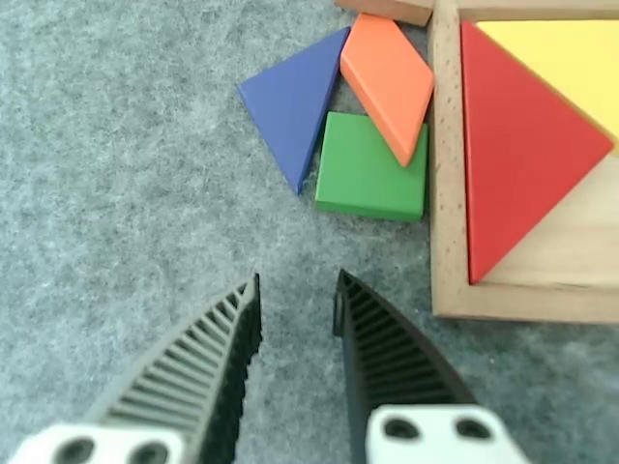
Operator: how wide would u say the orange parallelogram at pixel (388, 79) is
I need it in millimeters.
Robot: 25 mm
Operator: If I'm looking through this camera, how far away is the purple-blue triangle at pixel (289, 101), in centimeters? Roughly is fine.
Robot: 15 cm
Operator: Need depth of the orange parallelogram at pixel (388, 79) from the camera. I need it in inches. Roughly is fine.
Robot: 6 in
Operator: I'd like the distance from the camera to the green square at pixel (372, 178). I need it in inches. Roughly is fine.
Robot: 6 in
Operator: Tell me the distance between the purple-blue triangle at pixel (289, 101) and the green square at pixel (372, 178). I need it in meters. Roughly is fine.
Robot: 0.04 m
